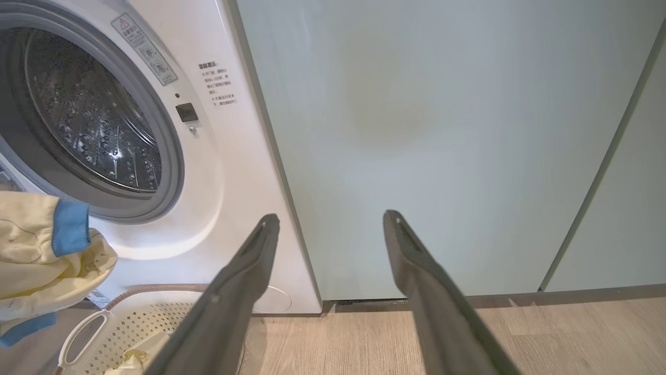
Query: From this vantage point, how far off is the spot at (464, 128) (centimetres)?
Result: Roughly 29.5 cm.
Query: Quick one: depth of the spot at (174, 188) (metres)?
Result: Roughly 0.397 m.
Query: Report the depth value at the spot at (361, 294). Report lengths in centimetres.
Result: 49.8 cm.
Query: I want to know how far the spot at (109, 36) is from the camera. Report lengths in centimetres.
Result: Looks like 27.4 cm.
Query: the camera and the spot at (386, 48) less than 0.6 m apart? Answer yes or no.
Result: yes
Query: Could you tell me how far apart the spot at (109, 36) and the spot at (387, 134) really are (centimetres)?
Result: That's roughly 34.2 cm.
